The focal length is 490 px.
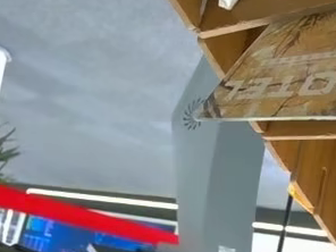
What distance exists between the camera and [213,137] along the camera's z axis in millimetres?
1321

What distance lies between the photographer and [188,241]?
1.250 metres

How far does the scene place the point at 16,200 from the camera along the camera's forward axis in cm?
128.3

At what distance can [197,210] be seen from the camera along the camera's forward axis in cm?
126.7
